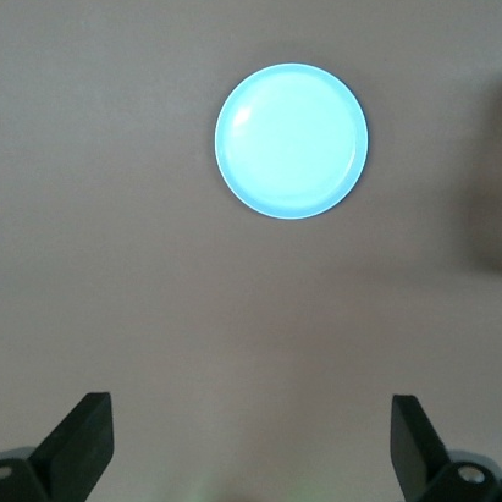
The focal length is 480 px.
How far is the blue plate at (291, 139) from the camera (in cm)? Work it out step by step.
Real size: about 18.6 cm
Edges: (291, 64), (291, 219)
Size in pixels = 219 - 64 = 155 px
Distance = focal length * real size / size in pixels = 480 * 18.6 / 155 = 57.6 cm
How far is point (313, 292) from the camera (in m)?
0.635
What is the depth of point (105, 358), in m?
0.665
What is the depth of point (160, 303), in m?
0.645
